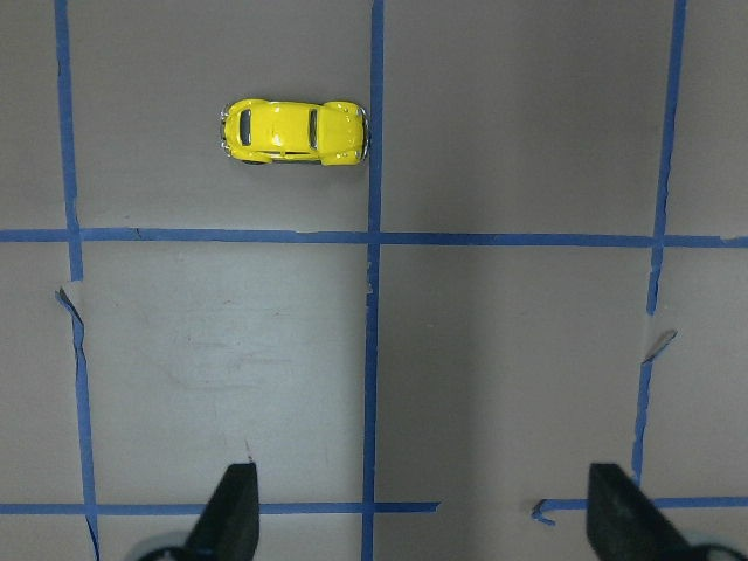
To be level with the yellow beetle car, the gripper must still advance 26.1 cm.
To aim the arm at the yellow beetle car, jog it 9.8 cm left and 14.4 cm up.
